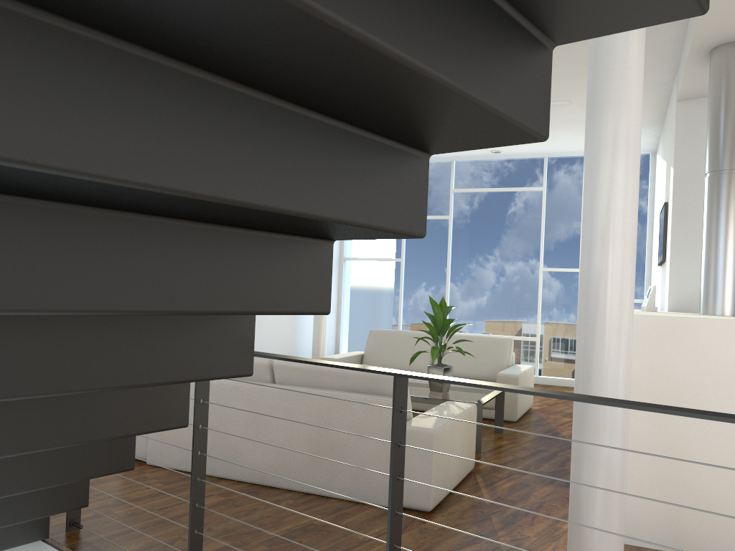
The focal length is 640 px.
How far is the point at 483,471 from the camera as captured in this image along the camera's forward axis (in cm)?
323

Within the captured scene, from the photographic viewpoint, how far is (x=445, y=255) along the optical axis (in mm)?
7172

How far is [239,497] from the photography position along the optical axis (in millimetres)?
2667

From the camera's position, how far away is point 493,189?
22.8 ft

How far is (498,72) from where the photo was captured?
959 millimetres

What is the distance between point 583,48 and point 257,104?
3.46 meters

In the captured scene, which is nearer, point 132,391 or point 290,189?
point 290,189

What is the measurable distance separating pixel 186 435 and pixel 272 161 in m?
2.34

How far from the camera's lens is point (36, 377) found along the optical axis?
1.16 metres

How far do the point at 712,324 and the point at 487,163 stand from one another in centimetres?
501

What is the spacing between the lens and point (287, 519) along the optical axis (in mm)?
2435

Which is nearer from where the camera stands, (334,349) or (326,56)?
(326,56)

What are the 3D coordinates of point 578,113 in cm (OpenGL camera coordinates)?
(170, 144, -514)

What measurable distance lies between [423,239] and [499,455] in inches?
157

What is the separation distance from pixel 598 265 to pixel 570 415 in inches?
139

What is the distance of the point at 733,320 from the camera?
2.22m

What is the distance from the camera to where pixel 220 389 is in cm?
293

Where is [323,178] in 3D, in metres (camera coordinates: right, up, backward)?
(-0.07, 0.18, -1.02)

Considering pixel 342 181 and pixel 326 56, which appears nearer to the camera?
pixel 326 56

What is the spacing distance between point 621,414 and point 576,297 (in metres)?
5.17

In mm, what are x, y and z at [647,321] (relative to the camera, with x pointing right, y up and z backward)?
(1022, -105, -2320)

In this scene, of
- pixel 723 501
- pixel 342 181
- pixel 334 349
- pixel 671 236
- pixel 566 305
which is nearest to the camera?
pixel 342 181

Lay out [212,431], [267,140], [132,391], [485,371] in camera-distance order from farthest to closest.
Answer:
[485,371] → [212,431] → [132,391] → [267,140]
